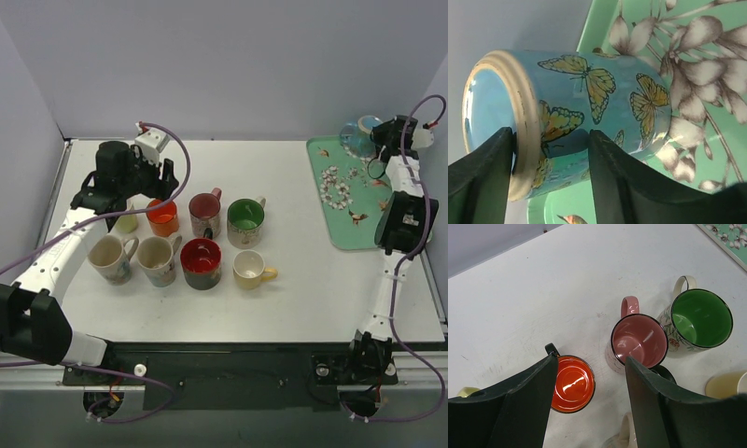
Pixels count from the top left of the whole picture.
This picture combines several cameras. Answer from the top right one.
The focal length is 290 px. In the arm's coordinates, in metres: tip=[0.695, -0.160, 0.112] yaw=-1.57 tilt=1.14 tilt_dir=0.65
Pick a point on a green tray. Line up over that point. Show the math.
Green tray: at (738, 114)
Where the gripper would land: (551, 135)
Error right in the image ~ 0.051 m
Error up in the image ~ 0.010 m
Image right, in the arm's axes = (cos(yaw), sin(yaw)) = (cos(-1.57), sin(-1.57)) = (0.001, -1.000)
Image up, in the arm's axes = (-sin(yaw), cos(yaw)) = (1.000, 0.001)
Move = error right * image right + error up * image up = 0.051 * (0.001, -1.000) + 0.010 * (1.000, 0.001) = (0.010, -0.051) m
Target = tip + move = (0.695, -0.160) + (0.010, -0.051) = (0.705, -0.211) m
Length of the move = sqrt(0.010**2 + (-0.051)**2) = 0.052 m
Lined up before moving (within 0.02 m)? 0.052 >= 0.02, so no
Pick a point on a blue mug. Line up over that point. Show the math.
Blue mug: at (604, 92)
Where the gripper would land: (551, 135)
Error right in the image ~ 0.007 m
Error up in the image ~ 0.022 m
Image right, in the arm's axes = (cos(yaw), sin(yaw)) = (cos(-1.57), sin(-1.57)) = (0.001, -1.000)
Image up, in the arm's axes = (-sin(yaw), cos(yaw)) = (1.000, 0.001)
Move = error right * image right + error up * image up = 0.007 * (0.001, -1.000) + 0.022 * (1.000, 0.001) = (0.022, -0.007) m
Target = tip + move = (0.695, -0.160) + (0.022, -0.007) = (0.717, -0.167) m
Length of the move = sqrt(0.022**2 + (-0.007)**2) = 0.023 m
Lined up before moving (within 0.02 m)? 0.023 >= 0.02, so no
